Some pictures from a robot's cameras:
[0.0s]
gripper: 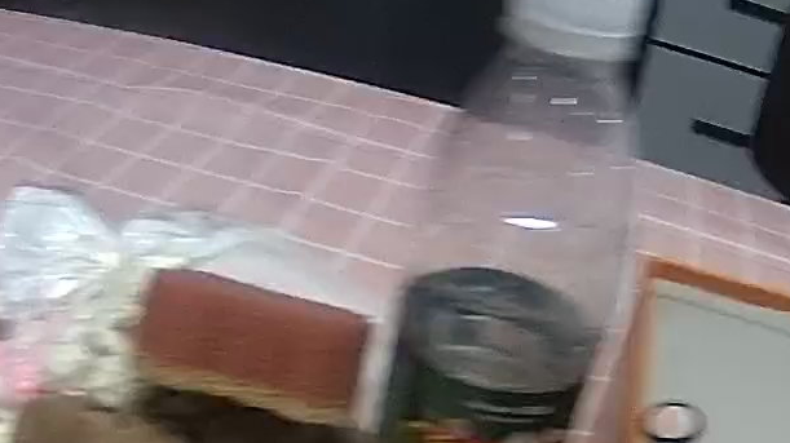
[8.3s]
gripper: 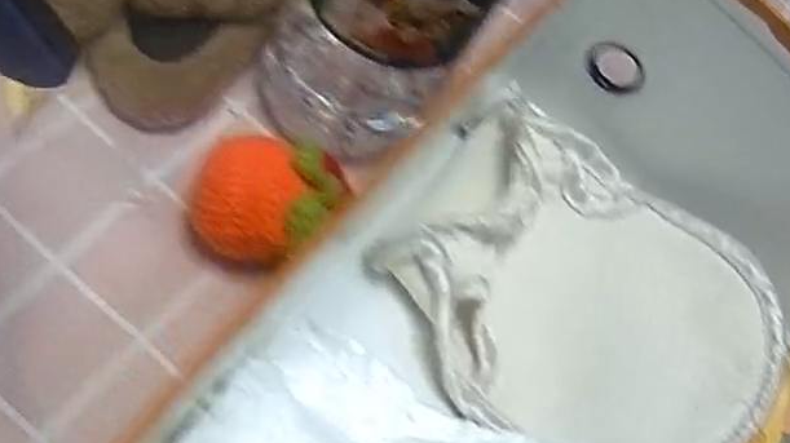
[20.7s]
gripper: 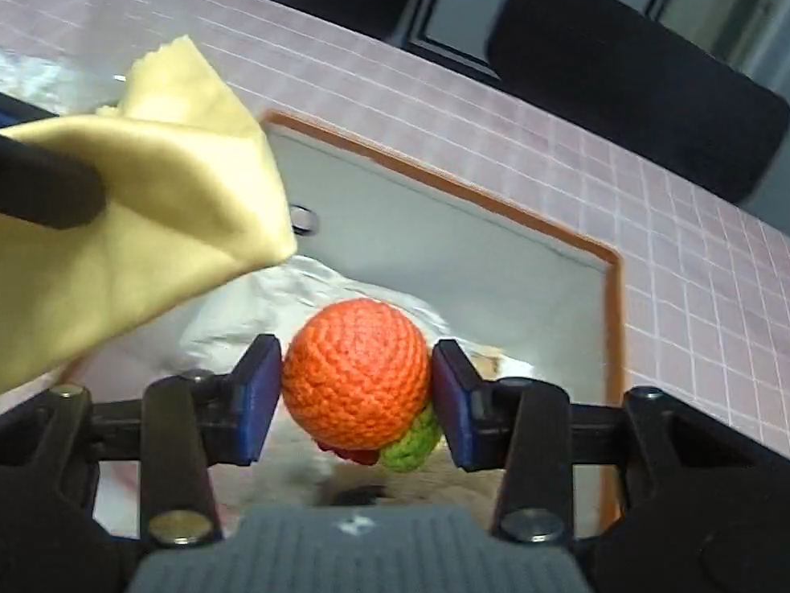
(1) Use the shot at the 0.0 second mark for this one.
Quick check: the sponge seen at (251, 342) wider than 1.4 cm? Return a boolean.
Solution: true
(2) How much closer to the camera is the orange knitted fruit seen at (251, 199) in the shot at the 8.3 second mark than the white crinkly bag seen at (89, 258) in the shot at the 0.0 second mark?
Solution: 11.6 cm
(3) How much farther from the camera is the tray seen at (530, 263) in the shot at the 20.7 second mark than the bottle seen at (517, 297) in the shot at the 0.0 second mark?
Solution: 8.4 cm
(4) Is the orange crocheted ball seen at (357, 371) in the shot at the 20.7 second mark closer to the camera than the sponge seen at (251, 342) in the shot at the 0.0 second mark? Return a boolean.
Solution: true
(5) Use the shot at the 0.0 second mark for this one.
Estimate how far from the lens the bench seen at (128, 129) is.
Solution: roughly 60.9 cm
